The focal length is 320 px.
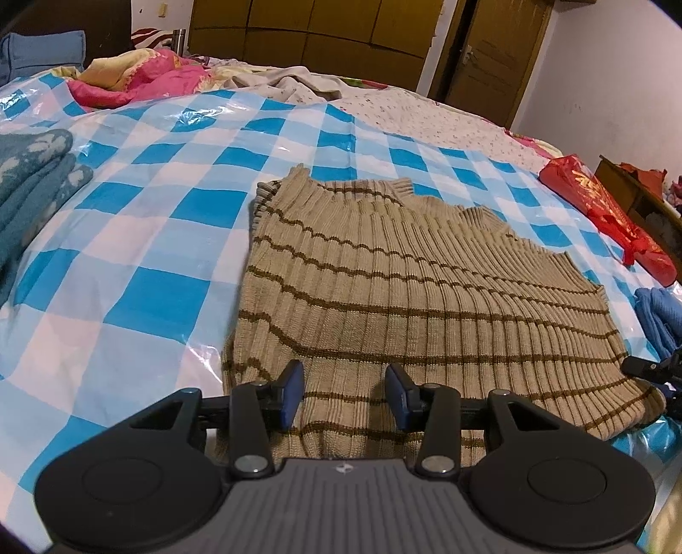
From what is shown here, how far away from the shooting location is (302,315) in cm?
16.7

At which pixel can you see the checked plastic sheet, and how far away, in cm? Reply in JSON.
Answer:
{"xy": [141, 239], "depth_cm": 20.2}

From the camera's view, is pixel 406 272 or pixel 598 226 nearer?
pixel 406 272

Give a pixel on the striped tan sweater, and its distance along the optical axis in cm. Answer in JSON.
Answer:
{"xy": [384, 307], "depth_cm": 17.7}

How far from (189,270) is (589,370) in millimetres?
297

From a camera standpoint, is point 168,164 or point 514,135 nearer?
point 168,164

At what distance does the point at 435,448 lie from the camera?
0.214 ft

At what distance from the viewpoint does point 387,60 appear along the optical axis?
5.670 ft

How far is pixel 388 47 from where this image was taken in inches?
65.31

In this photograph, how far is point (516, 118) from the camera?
2402 millimetres

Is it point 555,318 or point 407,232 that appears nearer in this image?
point 555,318

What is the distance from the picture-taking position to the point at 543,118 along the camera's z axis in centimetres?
209.9

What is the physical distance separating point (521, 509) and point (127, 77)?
0.900 metres

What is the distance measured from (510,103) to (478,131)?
7.688 ft

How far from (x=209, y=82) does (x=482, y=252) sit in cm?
79.9

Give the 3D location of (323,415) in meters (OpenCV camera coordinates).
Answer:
(-0.009, 0.054, 0.136)

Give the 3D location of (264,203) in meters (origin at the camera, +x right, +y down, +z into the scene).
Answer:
(-0.063, -0.073, 0.238)

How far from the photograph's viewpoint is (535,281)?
252mm

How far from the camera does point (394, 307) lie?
6.98 inches
